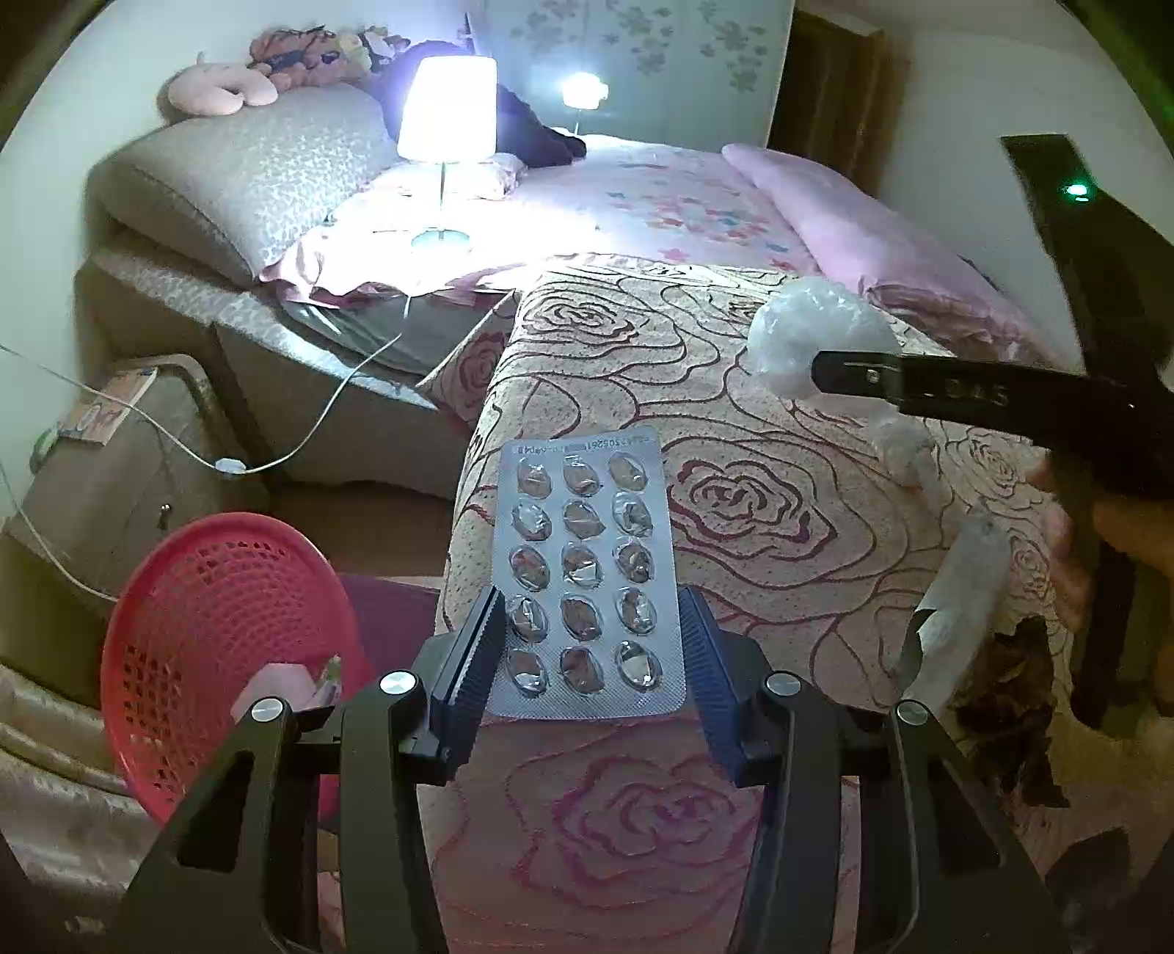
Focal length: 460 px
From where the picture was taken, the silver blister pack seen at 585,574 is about 13.0 centimetres away.
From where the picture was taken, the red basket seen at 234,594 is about 24.6 centimetres away.
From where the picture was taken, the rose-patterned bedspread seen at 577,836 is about 10.6 centimetres away.
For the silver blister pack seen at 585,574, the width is 5.3 centimetres.
